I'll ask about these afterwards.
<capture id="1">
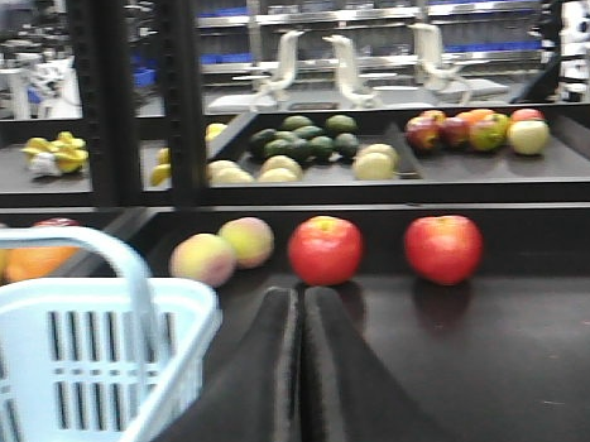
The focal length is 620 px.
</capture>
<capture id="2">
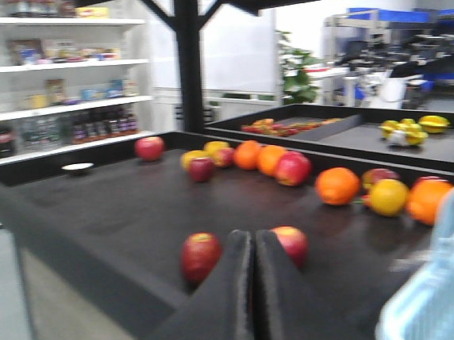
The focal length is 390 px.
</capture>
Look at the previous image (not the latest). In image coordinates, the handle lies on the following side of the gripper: left.
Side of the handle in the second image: right.
